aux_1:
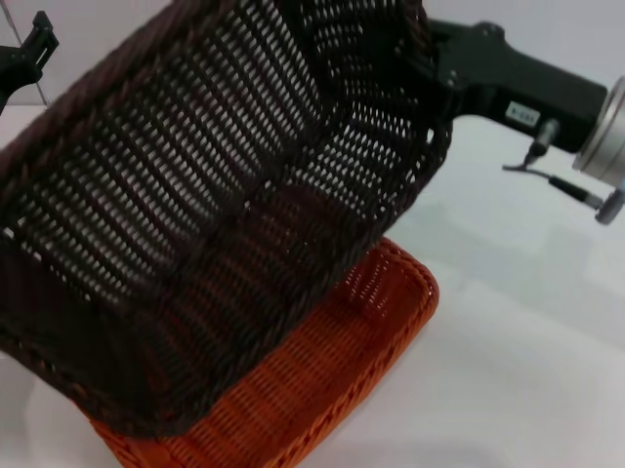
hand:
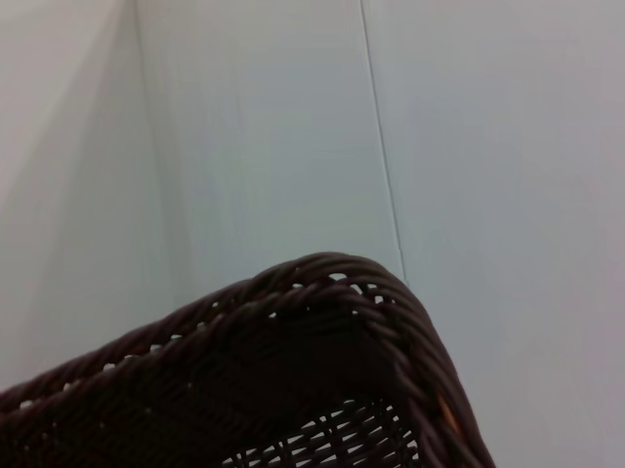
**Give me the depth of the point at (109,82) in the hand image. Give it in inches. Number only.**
31.8

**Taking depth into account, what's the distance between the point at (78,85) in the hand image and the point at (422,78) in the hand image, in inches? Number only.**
17.5

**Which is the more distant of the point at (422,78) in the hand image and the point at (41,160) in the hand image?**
point at (41,160) in the hand image

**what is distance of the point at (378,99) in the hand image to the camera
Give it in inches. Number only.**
25.2

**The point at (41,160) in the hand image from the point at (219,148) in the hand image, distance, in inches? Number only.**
8.4

